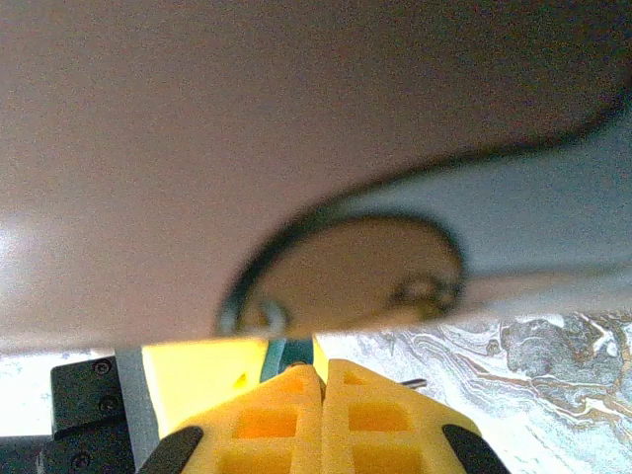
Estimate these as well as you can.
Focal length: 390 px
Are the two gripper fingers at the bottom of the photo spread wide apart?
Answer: No, the two fingers are closed together.
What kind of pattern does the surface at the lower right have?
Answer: Swirling, marble-like veins
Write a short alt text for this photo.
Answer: A blurry, pinkish-brown object with a dark curved line fills the top of a close-up view above a yellow gripper.
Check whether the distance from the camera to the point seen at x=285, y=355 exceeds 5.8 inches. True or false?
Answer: False.
